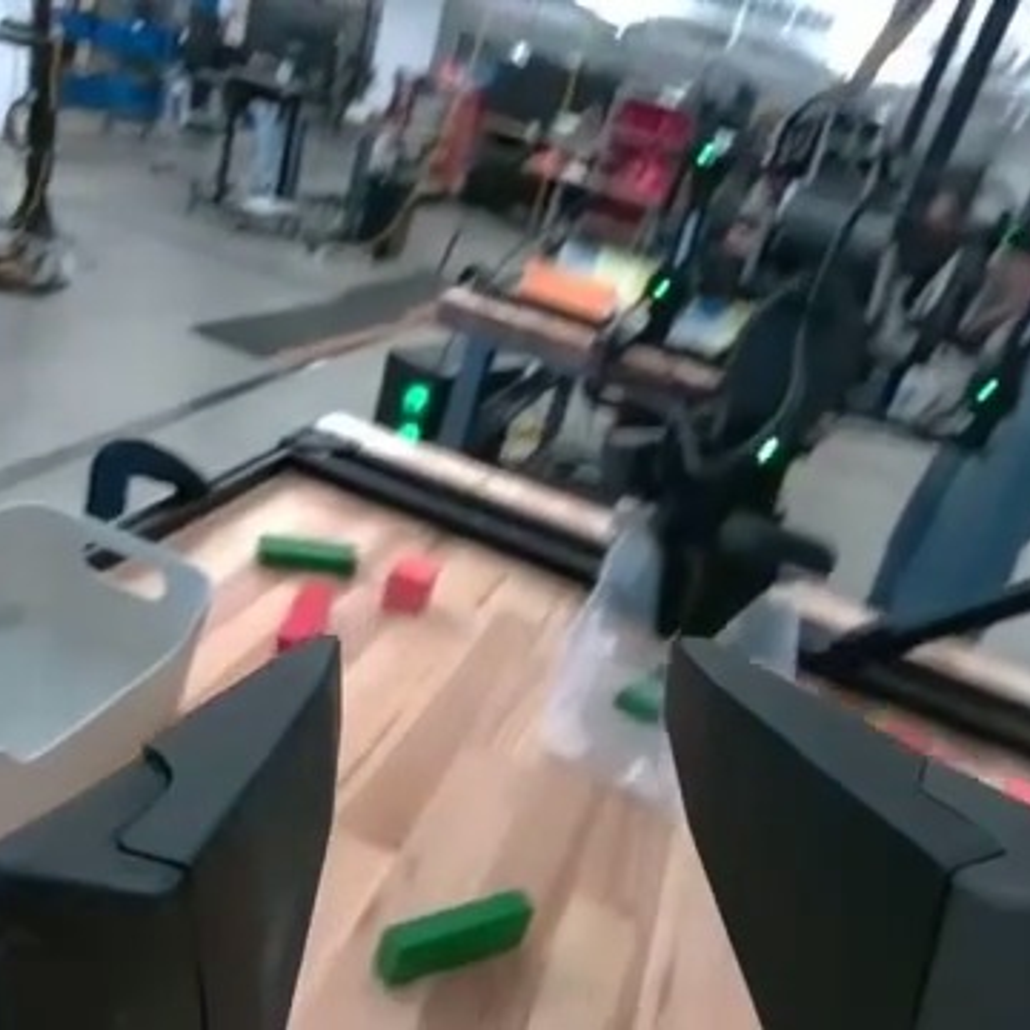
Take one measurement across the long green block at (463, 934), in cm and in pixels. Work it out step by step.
Real size ≈ 7.4 cm
Edge pixels: (376, 961), (529, 914)
Apparent size = √((529 − 376)² + (961 − 914)²) = 160 px
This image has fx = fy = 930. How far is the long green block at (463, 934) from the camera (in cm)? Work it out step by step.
Distance from the camera = focal length × real size ÷ apparent size = 930 × 7.4 ÷ 160 = 43.0 cm
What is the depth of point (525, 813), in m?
0.517
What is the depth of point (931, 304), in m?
0.515
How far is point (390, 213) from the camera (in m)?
5.370
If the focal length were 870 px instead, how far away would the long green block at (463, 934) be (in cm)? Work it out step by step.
Distance from the camera = focal length × real size ÷ apparent size = 870 × 7.4 ÷ 160 = 40.2 cm
